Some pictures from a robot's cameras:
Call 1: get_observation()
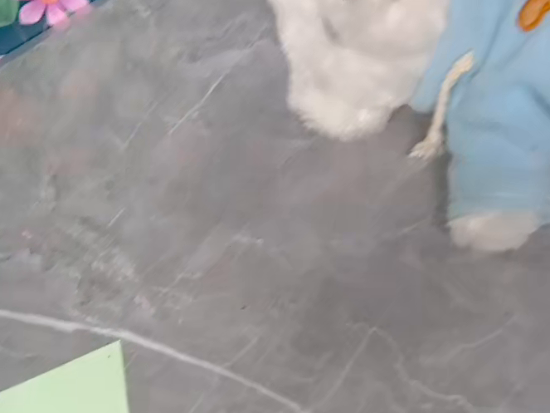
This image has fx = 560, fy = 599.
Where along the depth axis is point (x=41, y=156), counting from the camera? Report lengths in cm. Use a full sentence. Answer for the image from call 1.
The z-distance from the camera to point (x=41, y=156) is 39.9 centimeters.
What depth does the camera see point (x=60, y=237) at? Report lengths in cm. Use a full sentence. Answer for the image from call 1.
From where the picture was taken, point (x=60, y=237) is about 35.9 centimeters away.
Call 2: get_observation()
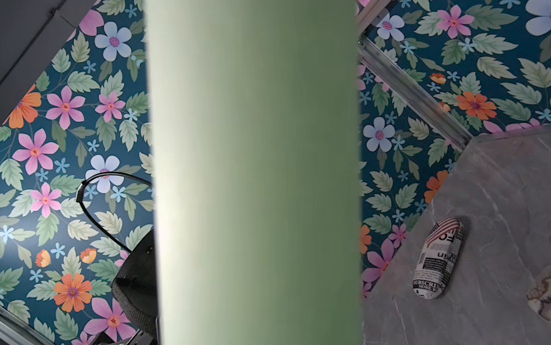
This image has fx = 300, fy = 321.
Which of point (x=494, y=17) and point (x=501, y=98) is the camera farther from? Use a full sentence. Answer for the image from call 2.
Given point (x=494, y=17) and point (x=501, y=98), the farther one from the lens is point (x=501, y=98).
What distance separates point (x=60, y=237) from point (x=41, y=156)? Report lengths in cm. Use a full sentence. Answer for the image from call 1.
A straight line from point (x=60, y=237) to point (x=41, y=156) would be 7.2 centimeters long.
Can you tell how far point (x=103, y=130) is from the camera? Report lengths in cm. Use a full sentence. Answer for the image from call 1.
The distance from the camera to point (x=103, y=130) is 38.7 centimeters.
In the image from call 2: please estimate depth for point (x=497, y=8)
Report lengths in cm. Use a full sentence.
The depth of point (x=497, y=8) is 52.0 centimeters.
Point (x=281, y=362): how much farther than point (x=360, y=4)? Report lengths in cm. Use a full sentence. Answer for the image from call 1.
The depth gap between point (x=360, y=4) and the farther point (x=281, y=362) is 3.8 centimeters.
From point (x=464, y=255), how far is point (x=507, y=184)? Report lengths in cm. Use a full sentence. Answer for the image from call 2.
The vector from point (x=464, y=255) to point (x=507, y=184) has a length of 15.9 centimeters.
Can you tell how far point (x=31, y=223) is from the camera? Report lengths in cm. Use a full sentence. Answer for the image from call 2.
The distance between the lens and point (x=31, y=223) is 68.9 centimeters.
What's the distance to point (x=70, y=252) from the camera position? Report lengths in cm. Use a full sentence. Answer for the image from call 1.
The z-distance from the camera to point (x=70, y=252) is 35.1 centimeters.
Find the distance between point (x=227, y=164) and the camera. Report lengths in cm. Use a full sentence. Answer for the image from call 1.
The camera depth at point (x=227, y=164) is 33.7 centimeters.
